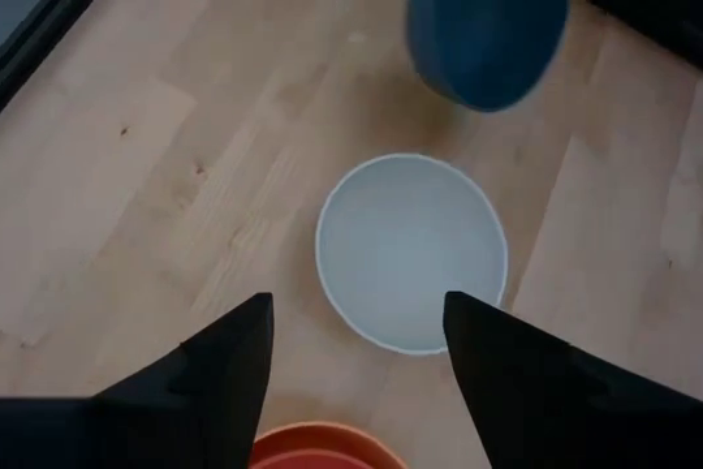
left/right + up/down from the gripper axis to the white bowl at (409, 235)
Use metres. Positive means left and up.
(-0.073, -0.076)
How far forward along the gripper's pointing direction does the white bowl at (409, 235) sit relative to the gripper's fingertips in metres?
0.276
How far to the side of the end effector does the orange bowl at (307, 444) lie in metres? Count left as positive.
0.020
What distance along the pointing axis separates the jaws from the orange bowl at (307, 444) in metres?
0.160
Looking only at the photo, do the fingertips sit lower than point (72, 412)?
no
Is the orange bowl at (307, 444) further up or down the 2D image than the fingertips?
down
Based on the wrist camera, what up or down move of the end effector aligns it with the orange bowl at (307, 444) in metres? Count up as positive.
-0.212
